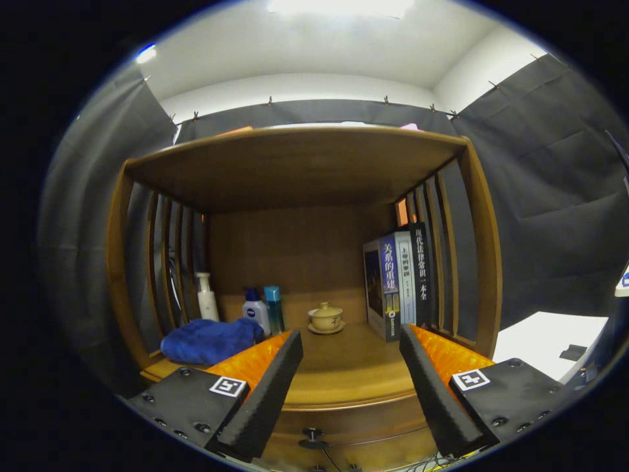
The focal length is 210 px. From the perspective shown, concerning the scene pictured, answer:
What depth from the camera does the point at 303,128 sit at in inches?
9.45

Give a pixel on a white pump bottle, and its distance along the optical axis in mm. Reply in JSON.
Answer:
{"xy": [206, 298], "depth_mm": 458}

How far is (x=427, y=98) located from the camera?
4.485 feet

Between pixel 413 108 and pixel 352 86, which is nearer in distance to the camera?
pixel 413 108

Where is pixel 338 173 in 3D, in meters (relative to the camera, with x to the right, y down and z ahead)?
(0.040, -0.130, 0.372)

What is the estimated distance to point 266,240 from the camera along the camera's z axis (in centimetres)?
57.4

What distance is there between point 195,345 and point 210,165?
1.103 feet

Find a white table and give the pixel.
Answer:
(545, 341)

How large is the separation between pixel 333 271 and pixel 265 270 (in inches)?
7.13

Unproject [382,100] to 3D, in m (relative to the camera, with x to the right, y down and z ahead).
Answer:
(0.486, -1.264, 1.331)

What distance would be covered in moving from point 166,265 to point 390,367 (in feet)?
1.525

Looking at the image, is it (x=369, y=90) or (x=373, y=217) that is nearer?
(x=373, y=217)

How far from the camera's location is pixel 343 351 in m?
0.355

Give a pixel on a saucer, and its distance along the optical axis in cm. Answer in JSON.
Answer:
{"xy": [317, 332], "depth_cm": 45.4}

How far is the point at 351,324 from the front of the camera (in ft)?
1.679

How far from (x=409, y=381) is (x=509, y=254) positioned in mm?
1008

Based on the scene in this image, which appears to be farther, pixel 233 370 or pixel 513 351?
pixel 513 351

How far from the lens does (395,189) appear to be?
1.498 ft

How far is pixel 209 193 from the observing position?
1.374ft

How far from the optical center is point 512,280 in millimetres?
701

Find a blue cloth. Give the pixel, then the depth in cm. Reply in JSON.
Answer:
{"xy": [211, 341], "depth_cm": 29.9}

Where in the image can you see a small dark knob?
[313, 434]
